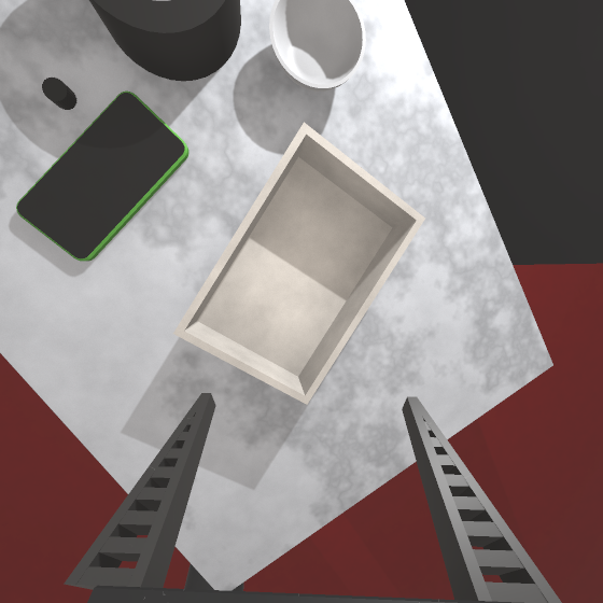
Is the cap near x=59, y=93 more distant from the camera than 11 cm? Write 1 for yes and 0 for no.
=> 1
Is the spot at x=24, y=113 more distant from the camera than 9 cm? Write 1 for yes and 0 for no.
=> 1
Is the phone near x=103, y=178 more distant from the camera than 50 cm? Write 1 for yes and 0 for no.
=> 0
